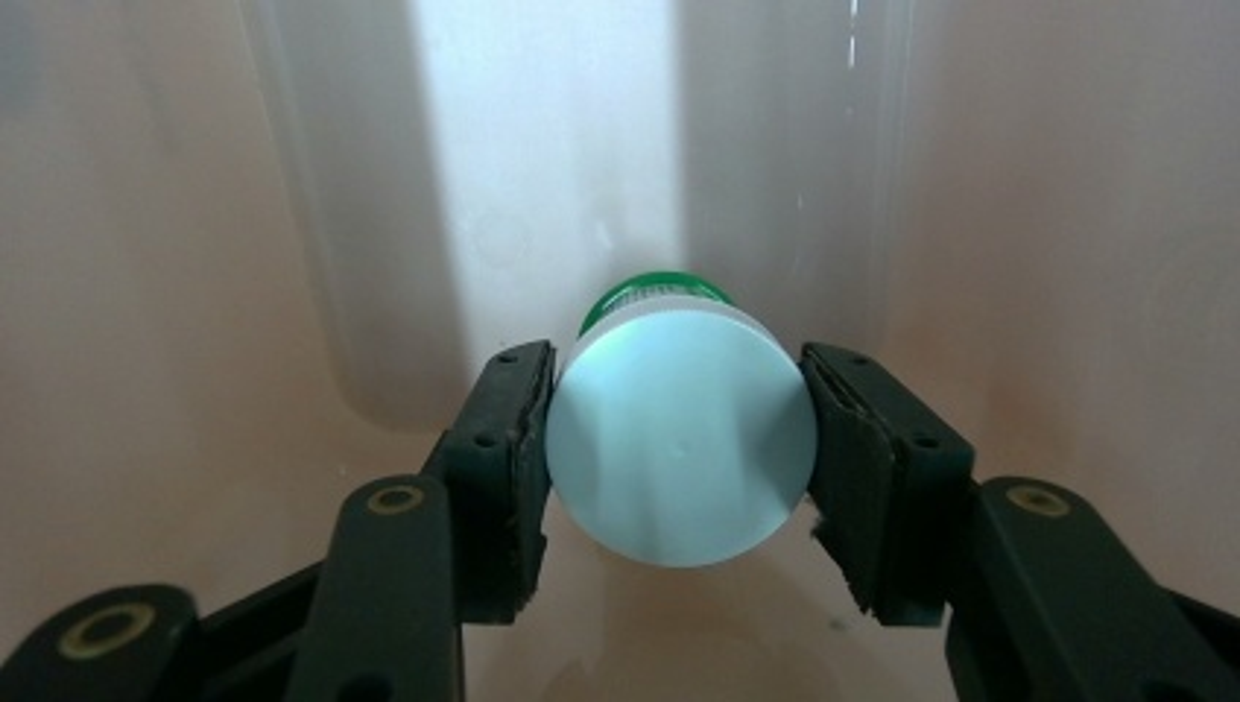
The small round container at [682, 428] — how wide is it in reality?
Looks like 3.2 cm.

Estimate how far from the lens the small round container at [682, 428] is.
Approximately 7.5 cm.

